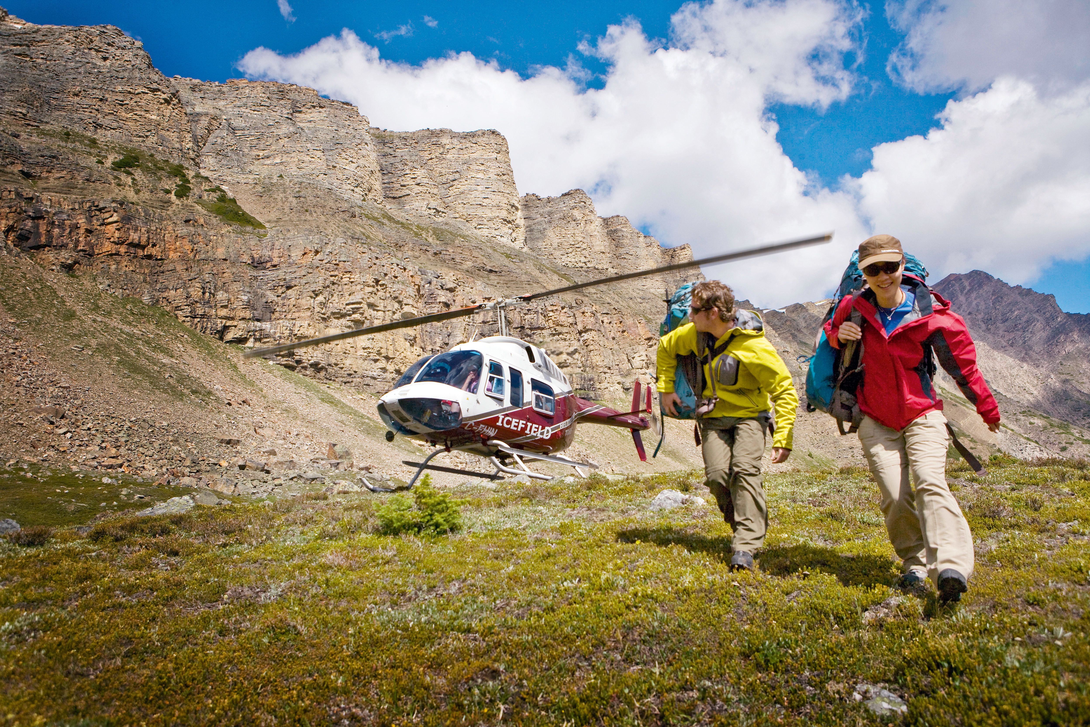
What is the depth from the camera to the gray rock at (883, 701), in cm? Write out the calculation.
Edge pixels: (857, 685), (906, 712)
Actual span parallel to the image plane ≈ 31.3 cm
Span in the image = sqrt((906 - 857)^2 + (712 - 685)^2) = 56 px
Focal length ≈ 520 px
Distance from the camera = focal length * actual span / span in the image = 520 * 31.3 / 56 = 290.6 cm
